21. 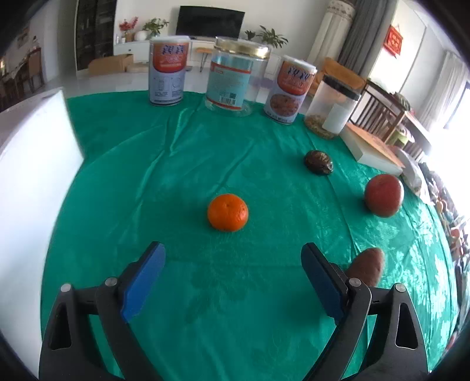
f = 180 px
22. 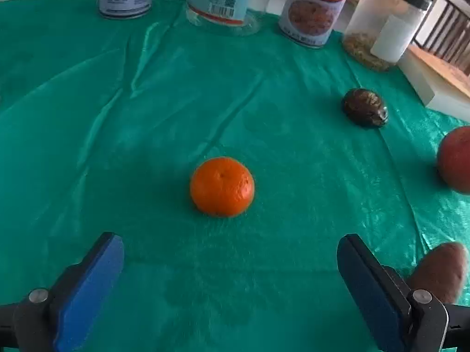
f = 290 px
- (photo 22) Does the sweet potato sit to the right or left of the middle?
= right
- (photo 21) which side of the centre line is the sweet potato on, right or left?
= right
